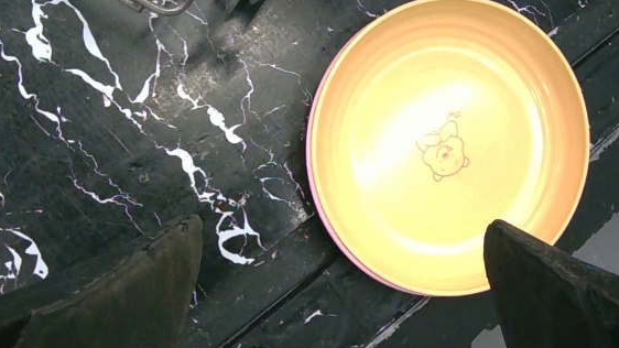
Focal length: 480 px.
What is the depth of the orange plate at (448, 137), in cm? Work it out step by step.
Actual size ≈ 20.0 cm
Opposite edges: (328, 227), (565, 60)
Size in the image = √((565 − 328)² + (227 − 60)²) = 290 px
Depth = focal length × actual size ÷ size in the image = 480 × 20.0 ÷ 290 = 33.1 cm
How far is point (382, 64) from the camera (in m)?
0.322
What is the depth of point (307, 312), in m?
0.330
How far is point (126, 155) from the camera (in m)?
0.296
